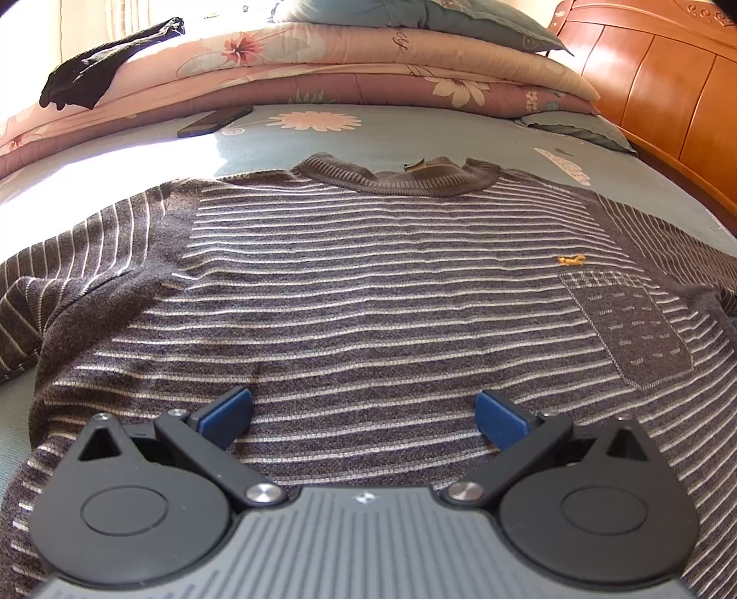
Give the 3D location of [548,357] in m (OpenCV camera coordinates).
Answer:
(0.099, 0.025, 0.166)

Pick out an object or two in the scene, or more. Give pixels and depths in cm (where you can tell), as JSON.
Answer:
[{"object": "black garment", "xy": [106, 59]}, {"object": "chest pocket", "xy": [631, 323], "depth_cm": 18.4}, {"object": "wooden headboard", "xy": [667, 96]}, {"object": "grey-brown striped sweater", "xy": [368, 285], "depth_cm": 19.7}, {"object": "dark phone", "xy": [213, 122], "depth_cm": 48.5}]

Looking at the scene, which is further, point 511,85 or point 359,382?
point 511,85

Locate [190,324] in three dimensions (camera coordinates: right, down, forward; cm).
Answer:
(-9.3, 0.7, 16.5)

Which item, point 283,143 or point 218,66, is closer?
point 283,143

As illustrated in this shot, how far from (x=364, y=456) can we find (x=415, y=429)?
0.02m

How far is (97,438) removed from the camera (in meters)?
0.07

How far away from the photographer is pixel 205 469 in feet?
0.22

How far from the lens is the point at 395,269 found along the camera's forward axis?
21.0 cm

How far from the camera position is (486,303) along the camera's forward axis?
0.632 ft

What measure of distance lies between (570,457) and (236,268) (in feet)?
0.64

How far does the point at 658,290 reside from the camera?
0.21 metres

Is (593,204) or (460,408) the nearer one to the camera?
(460,408)

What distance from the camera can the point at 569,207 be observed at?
0.30 metres

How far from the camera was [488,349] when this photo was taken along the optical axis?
0.17 metres

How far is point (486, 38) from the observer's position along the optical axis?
0.58 metres

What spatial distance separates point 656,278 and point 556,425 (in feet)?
0.86

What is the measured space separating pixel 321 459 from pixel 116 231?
0.24 m
